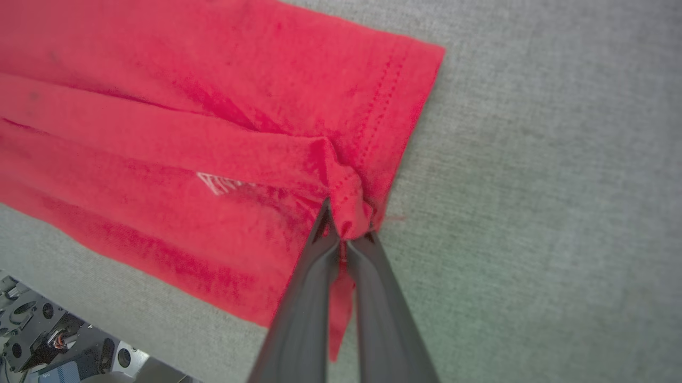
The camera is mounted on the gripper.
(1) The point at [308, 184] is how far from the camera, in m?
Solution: Looks like 0.099 meters.
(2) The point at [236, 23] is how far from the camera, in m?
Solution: Looks like 0.104 meters.
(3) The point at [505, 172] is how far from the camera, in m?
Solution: Looks like 0.095 meters.
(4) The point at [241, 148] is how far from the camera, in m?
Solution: Looks like 0.102 meters.
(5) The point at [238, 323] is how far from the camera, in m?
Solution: Looks like 0.116 meters.
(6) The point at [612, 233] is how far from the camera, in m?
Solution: Looks like 0.090 meters.
